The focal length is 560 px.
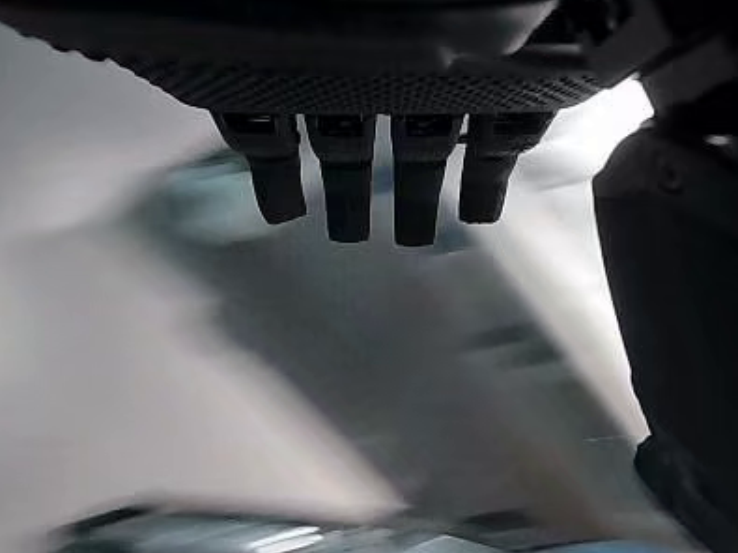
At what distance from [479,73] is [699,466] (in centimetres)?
6.4

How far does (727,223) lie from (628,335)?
0.029 m

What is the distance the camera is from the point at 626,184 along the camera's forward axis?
0.070 meters

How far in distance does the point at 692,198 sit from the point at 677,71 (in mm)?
14

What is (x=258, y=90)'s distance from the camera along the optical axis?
0.074 meters

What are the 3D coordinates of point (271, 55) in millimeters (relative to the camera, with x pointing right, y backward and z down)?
(-10, -62, -23)

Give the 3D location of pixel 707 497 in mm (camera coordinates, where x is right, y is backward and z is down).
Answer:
(52, -82, 34)

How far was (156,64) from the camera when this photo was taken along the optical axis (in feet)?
0.218

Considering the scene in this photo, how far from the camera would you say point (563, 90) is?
7.0cm

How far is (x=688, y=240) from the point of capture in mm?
65

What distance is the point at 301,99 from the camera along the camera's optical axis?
7.6cm

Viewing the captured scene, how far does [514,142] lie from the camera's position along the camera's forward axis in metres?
0.117

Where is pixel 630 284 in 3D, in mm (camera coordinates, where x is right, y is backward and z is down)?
(37, -78, 1)

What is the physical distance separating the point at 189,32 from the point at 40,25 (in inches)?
0.60

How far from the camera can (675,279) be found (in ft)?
0.227

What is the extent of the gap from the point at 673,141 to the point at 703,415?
0.039 meters

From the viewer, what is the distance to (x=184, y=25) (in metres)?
0.059
